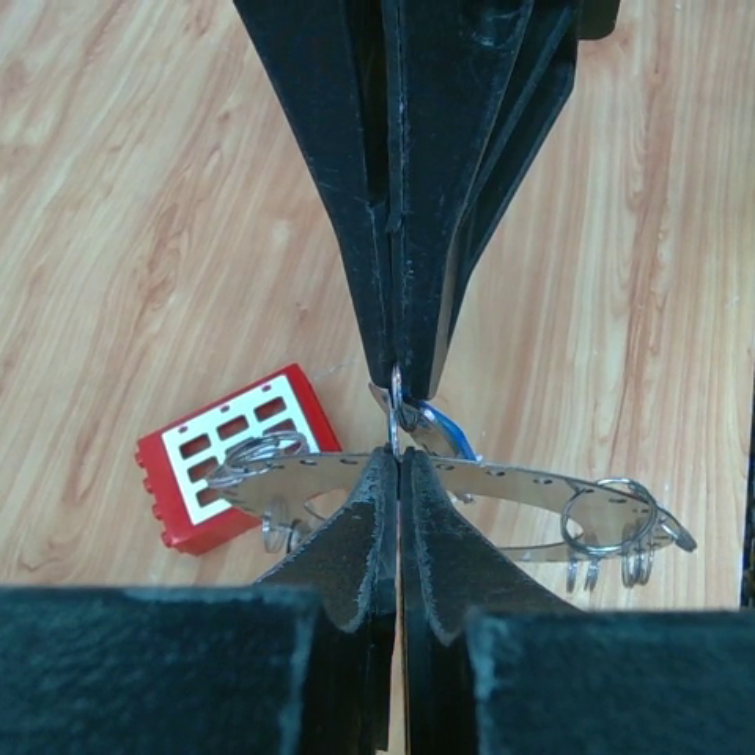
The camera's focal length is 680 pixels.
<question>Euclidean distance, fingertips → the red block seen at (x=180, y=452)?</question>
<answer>237 mm</answer>
